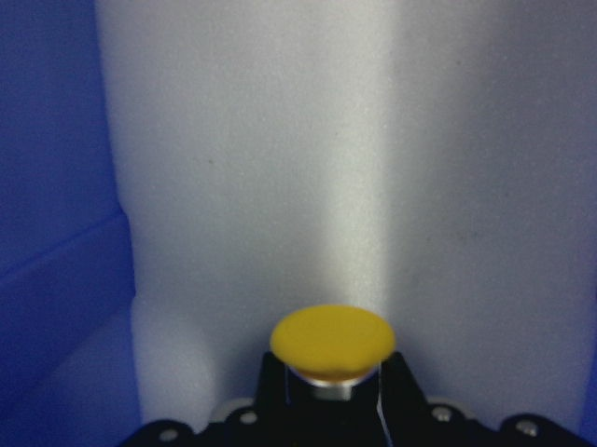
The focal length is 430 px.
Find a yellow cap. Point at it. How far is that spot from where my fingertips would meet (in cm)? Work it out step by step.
Where the fingertips would meet: at (332, 379), depth ~ 16.0 cm
Yellow cap: at (330, 342), depth ~ 14.2 cm
Ahead = object depth - fingertip depth = 14.2 - 16.0 = -1.8 cm
Right of the fingertips ~ -0.2 cm
Down from the fingertips ~ -1.9 cm
Straight-line distance = sqrt(ahead**2 + right**2 + down**2) = sqrt((-1.8)**2 + (-0.2)**2 + (-1.9)**2) = 2.6 cm
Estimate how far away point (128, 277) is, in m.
0.158
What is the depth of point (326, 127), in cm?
14.7
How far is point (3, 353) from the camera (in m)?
0.099
